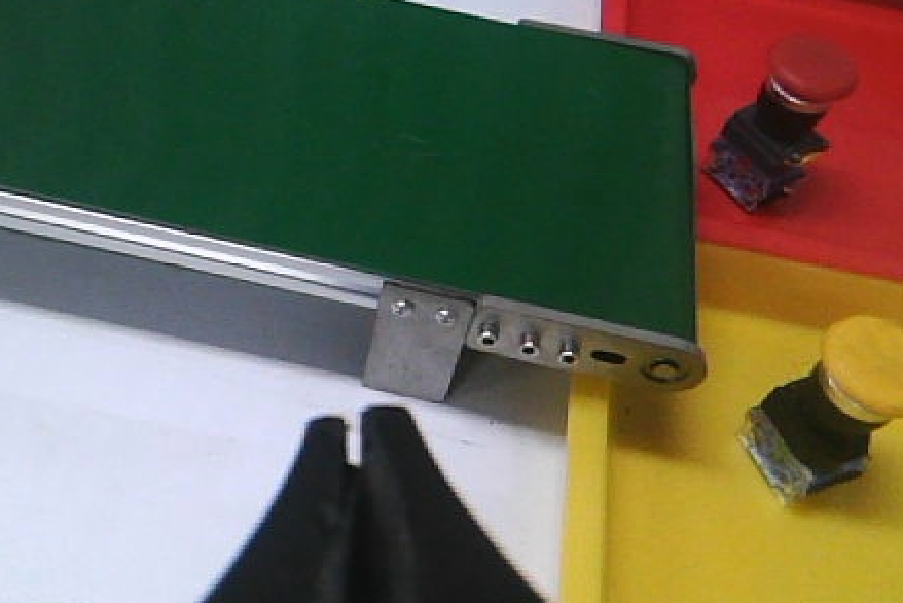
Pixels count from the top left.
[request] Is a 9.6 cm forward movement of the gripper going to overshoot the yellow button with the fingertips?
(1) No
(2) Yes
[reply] 1
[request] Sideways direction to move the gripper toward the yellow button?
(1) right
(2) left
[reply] 1
